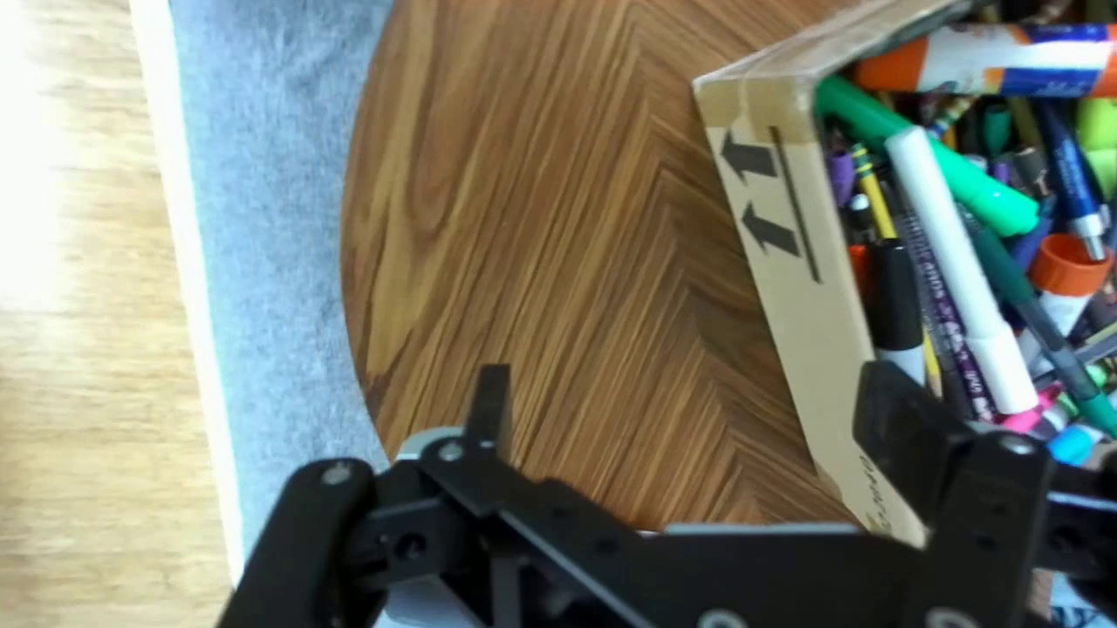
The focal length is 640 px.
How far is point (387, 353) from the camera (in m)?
0.318
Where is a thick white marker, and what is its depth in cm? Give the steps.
Pixel: (960, 270)
Opposite edges: (905, 132), (1018, 412)
Span in the image = sqrt((1018 - 905)^2 + (412 - 132)^2) = 302 px
Actual span ≈ 13.2 cm
Distance from the camera = focal length * actual span / span in the image = 640 * 13.2 / 302 = 28.0 cm
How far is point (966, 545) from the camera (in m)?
0.084
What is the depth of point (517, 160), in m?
0.297
